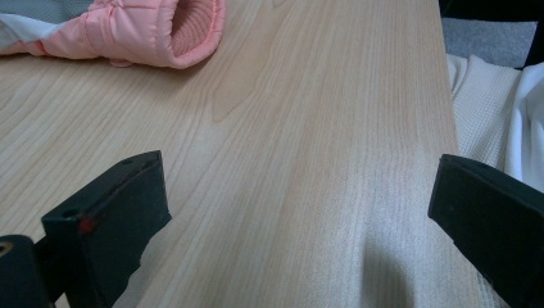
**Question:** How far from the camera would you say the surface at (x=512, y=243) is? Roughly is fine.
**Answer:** 63 mm.

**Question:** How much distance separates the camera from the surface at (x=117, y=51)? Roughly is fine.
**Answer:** 163 mm.

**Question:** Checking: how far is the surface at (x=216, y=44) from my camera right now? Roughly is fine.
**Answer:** 188 mm.

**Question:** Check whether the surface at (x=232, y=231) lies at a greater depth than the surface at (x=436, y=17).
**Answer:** No.

